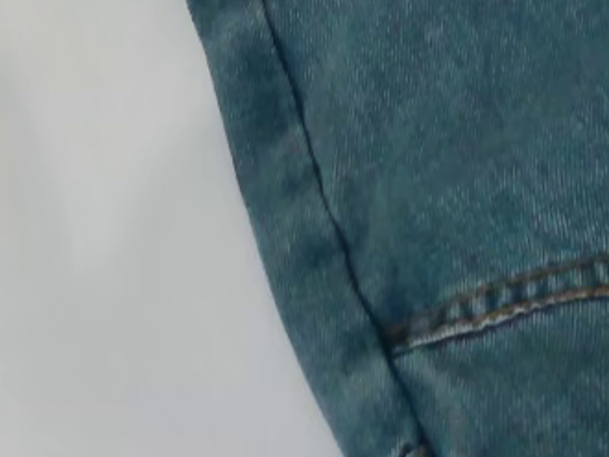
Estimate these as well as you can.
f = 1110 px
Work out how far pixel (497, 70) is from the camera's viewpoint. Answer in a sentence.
Measured from the camera, pixel (497, 70) is 10.8 in away.
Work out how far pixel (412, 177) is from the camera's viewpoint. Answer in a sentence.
Measured from the camera, pixel (412, 177) is 10.8 in away.
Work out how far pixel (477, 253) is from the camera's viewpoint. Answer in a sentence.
Measured from the camera, pixel (477, 253) is 10.1 in away.
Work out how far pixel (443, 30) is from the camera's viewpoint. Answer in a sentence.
Measured from the camera, pixel (443, 30) is 11.2 in away.
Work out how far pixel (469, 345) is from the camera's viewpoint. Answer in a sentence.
Measured from the camera, pixel (469, 345) is 9.8 in away.
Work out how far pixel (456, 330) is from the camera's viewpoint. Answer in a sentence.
Measured from the camera, pixel (456, 330) is 10.0 in away.
